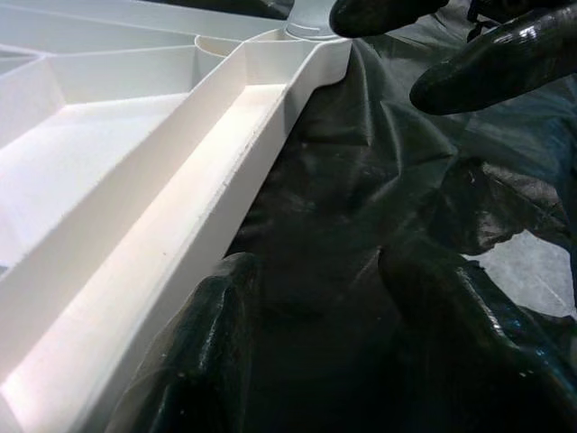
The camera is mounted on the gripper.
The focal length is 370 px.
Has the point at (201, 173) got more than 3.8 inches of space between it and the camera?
Yes

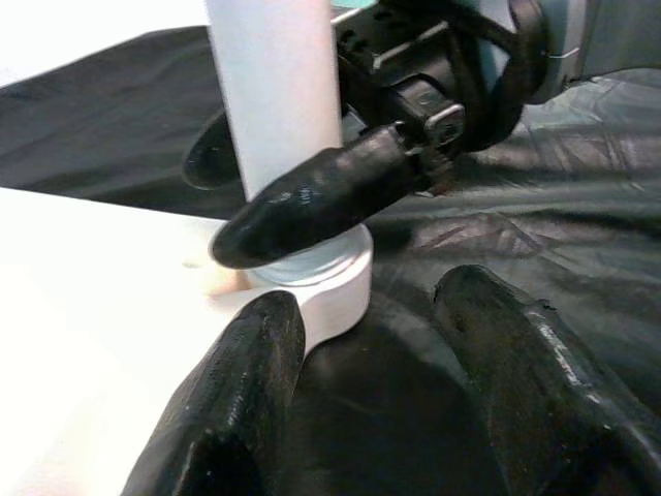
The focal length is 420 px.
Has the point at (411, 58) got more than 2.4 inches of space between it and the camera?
Yes

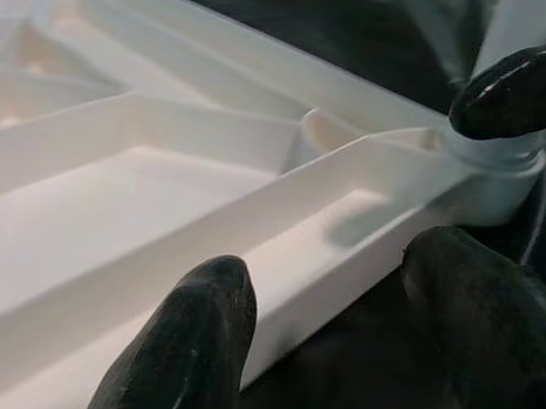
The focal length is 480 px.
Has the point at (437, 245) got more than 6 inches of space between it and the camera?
No

